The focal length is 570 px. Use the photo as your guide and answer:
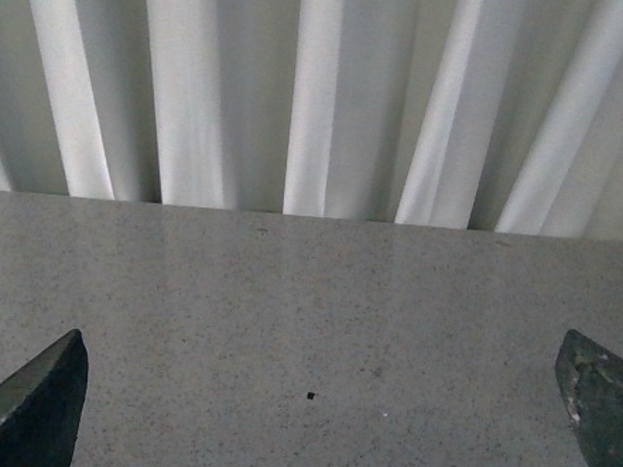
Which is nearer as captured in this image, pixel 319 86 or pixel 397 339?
pixel 397 339

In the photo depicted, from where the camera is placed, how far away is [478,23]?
1.746 feet

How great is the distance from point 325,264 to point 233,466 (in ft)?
0.857

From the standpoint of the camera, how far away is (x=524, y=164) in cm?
63.6

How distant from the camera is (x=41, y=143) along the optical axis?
679mm

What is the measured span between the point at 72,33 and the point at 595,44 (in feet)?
1.663

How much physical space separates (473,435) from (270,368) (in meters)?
0.163

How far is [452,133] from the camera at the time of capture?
23.76 inches

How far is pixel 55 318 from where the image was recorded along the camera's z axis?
501 mm

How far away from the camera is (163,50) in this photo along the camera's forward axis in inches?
22.59

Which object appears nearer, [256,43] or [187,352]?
[187,352]

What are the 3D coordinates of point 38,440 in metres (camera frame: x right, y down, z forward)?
(-0.039, 0.030, 0.078)

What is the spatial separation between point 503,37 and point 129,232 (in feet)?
1.446

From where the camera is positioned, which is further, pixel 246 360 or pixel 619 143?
pixel 619 143

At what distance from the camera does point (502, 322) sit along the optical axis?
540 mm

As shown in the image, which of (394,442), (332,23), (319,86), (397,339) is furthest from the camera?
(319,86)

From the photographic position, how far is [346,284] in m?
0.576

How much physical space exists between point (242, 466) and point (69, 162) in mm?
452

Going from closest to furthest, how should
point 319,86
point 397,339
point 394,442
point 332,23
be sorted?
1. point 394,442
2. point 397,339
3. point 332,23
4. point 319,86

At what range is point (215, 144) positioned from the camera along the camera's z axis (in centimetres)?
63.6

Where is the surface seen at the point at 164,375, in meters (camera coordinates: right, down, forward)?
(-0.120, 0.116, 0.450)

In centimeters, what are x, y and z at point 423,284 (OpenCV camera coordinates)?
(11.2, 5.2, 58.5)

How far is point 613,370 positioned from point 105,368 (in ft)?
1.417
